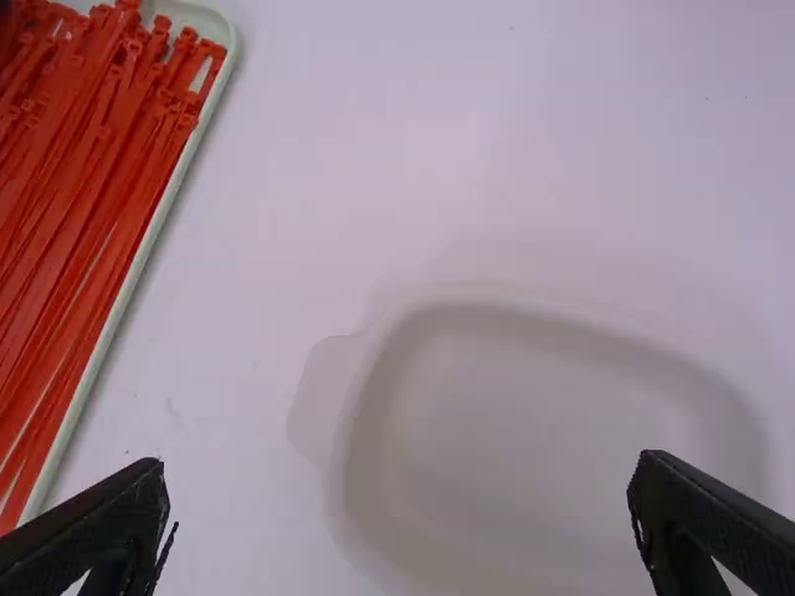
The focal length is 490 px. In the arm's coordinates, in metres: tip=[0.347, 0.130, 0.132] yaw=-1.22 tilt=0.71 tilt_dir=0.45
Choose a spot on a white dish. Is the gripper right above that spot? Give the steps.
White dish: at (211, 24)
Where the gripper would land: (430, 449)
Error right in the picture ≈ -0.140 m
Error up in the picture ≈ 0.277 m
Picture right, in the arm's axes = (cos(yaw), sin(yaw)) = (cos(-1.22), sin(-1.22)) = (0.344, -0.939)
Picture up, in the arm's axes = (-sin(yaw), cos(yaw)) = (0.939, 0.344)
Move = error right × picture right + error up × picture up = -0.140 × (0.344, -0.939) + 0.277 × (0.939, 0.344) = (0.212, 0.227) m
New position = tip + move = (0.347, 0.130) + (0.212, 0.227) = (0.559, 0.357) m
Distance to move = √(0.212² + 0.227²) = 0.311 m
Lined up (within 0.02 m)? 0.311 ≥ 0.02, so no
